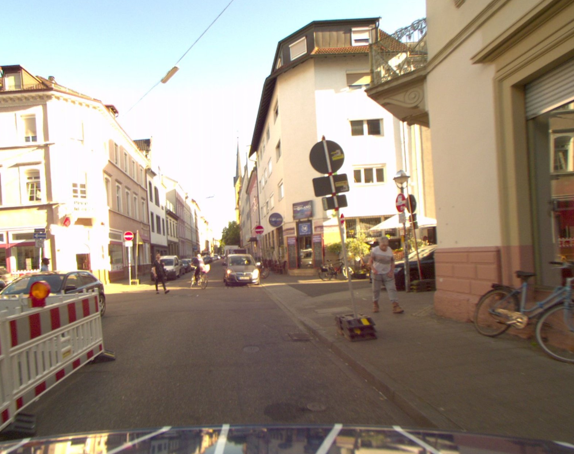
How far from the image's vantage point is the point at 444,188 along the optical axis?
659 cm

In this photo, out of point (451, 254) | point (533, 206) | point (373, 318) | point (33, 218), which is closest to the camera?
point (533, 206)

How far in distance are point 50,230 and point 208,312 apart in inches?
539

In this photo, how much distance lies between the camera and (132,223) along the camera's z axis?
86.6 ft

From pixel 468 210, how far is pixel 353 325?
259cm

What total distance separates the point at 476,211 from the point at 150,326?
692cm

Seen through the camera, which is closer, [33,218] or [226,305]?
[226,305]

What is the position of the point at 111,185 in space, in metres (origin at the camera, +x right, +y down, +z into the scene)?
(-12.48, -3.00, 21.96)

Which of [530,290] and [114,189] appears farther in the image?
[114,189]

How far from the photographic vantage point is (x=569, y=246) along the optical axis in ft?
17.8

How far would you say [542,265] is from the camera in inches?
200

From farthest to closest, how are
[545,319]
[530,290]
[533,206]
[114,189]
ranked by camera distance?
[114,189] > [533,206] > [530,290] > [545,319]

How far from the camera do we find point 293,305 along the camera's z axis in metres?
10.5

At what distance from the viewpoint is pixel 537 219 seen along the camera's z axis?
513 centimetres

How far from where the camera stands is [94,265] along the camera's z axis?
18.8 m

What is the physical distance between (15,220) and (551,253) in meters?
22.7

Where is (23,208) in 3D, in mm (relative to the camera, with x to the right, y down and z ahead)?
(-15509, -1176, 17189)

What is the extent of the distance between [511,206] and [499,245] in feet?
1.90

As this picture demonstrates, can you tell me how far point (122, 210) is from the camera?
2415 cm

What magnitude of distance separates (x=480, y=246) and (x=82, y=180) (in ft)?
68.1

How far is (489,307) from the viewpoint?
5.42 metres

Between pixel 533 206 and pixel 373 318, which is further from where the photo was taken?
pixel 373 318

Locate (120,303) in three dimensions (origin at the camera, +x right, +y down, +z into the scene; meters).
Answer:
(-6.49, 2.91, 11.71)
